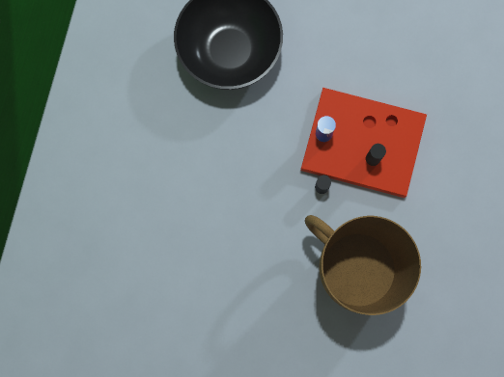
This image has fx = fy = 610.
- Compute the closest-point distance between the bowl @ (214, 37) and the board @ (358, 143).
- 63 mm
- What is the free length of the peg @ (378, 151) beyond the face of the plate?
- 36 mm
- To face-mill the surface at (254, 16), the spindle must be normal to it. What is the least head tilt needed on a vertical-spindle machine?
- 44 degrees
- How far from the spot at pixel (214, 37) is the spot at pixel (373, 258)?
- 325 mm
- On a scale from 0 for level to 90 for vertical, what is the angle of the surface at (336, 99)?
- 0 degrees
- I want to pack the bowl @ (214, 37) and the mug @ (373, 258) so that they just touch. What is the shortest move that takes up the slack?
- 166 mm
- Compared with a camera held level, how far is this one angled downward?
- 79 degrees
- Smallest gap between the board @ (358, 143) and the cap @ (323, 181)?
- 4 mm
